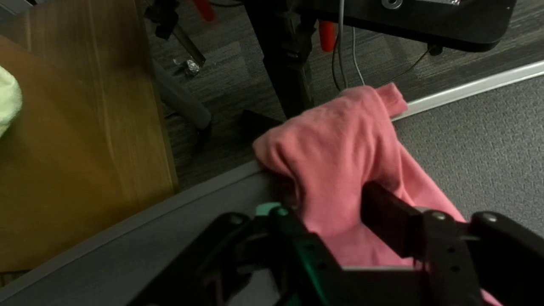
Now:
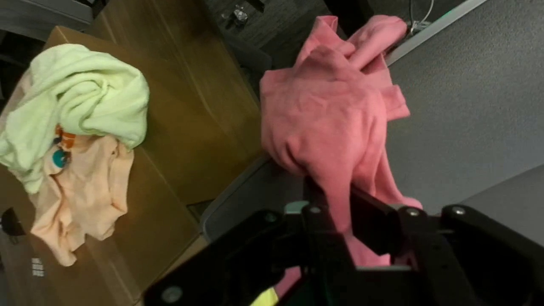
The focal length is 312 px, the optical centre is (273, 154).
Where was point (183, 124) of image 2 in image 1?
[64, 159]
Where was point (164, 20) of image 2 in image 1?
[95, 41]
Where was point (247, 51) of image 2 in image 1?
[186, 101]
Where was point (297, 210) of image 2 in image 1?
on the gripper
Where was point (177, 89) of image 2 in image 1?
[79, 116]
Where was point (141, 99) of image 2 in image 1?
[2, 113]
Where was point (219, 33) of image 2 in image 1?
[151, 72]
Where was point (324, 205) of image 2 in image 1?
on the gripper
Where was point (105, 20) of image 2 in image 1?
[28, 22]
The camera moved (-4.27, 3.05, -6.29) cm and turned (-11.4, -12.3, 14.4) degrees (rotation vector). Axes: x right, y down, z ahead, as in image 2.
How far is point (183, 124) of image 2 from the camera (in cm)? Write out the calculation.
Same point in image 1: (64, 159)
Lens distortion: small
Without the rotation = (64, 159) rotated by (11.4, 12.3, -14.4) degrees = (149, 139)
Parallax in x = 149 - 183 = -34 px
Pixels from centre = 149 - 273 = -124 px
Depth = (focal length · move right - pixels from centre · move ahead) / parallax = (312 · (-4.27) - (-124) · (-6.29)) / (-34) = (-1332.24 - 779.96) / (-34) = -2112.2 / (-34) = 62.1 cm
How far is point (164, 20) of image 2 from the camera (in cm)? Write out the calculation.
Same point in image 1: (95, 41)
Lens distortion: small
Without the rotation = (95, 41) rotated by (11.4, 12.3, -14.4) degrees = (136, 22)
Parallax in x = 136 - 164 = -28 px
Pixels from centre = 136 - 273 = -137 px
Depth = (focal length · move right - pixels from centre · move ahead) / parallax = (312 · (-4.27) - (-137) · (-6.29)) / (-28) = (-1332.24 - 861.73) / (-28) = -2193.97 / (-28) = 78.4 cm
